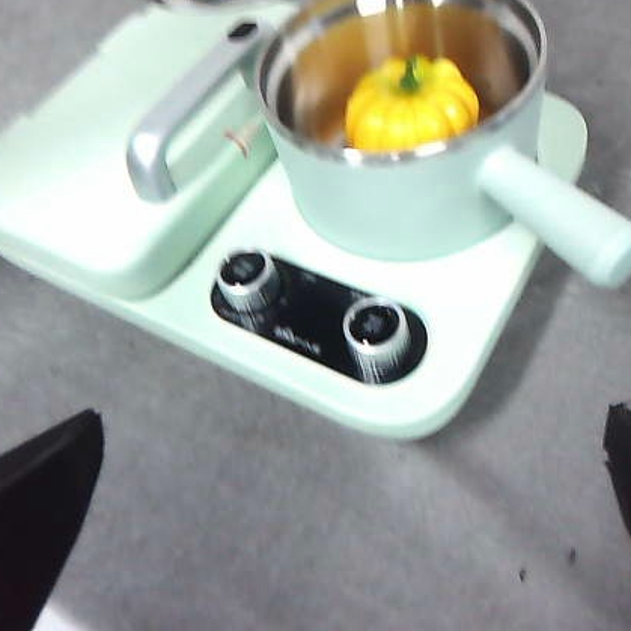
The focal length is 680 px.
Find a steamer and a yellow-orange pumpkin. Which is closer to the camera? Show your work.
Steamer: at (408, 196), depth ≈ 34.5 cm
Yellow-orange pumpkin: at (411, 106), depth ≈ 38.9 cm
Depths: 34.5 < 38.9
Closer to the camera: steamer
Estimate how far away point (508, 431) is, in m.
0.379
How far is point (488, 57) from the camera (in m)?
0.382
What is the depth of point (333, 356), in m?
0.360
